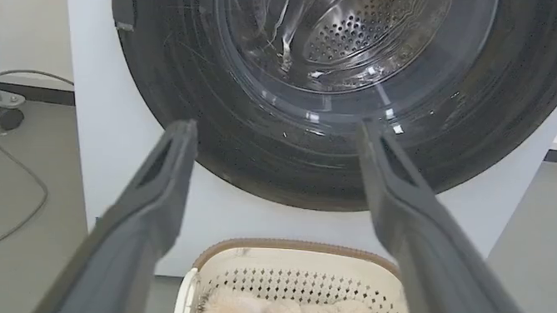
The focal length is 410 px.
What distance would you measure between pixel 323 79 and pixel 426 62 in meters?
0.132

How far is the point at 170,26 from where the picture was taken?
0.418 metres

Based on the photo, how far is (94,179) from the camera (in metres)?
0.562

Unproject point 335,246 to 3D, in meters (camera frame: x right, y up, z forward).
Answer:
(0.083, -0.131, 0.613)

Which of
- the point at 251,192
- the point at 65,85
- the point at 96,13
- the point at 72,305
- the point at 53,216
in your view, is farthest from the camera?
the point at 65,85

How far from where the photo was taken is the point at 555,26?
0.403 metres

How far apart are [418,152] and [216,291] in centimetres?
31.4

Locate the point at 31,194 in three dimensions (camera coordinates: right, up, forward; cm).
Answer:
(-48.8, -7.5, 82.6)

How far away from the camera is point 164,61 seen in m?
0.434

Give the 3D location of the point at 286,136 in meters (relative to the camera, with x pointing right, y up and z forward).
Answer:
(0.011, 0.025, 0.511)

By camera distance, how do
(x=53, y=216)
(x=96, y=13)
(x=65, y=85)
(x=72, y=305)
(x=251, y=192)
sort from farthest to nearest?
(x=65, y=85)
(x=53, y=216)
(x=251, y=192)
(x=96, y=13)
(x=72, y=305)

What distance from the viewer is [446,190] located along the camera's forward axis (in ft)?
1.716

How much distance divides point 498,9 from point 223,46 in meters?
0.312

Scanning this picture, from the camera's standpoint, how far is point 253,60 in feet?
1.653

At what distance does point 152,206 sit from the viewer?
0.282 ft

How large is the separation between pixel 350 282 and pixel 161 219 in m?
0.576

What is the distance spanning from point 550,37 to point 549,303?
23.24 inches

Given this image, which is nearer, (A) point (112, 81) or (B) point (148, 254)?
(B) point (148, 254)

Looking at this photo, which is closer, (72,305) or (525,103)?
(72,305)

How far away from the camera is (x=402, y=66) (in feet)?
1.677

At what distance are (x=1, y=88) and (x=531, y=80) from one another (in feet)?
3.932

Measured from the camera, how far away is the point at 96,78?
1.555 ft
